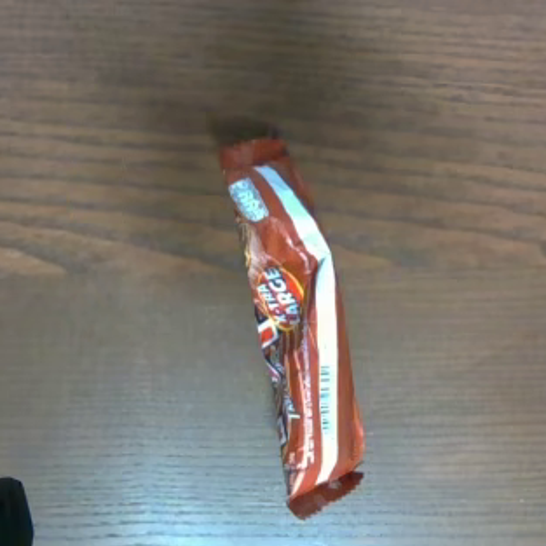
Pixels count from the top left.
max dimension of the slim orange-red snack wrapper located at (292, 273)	0.168 m.
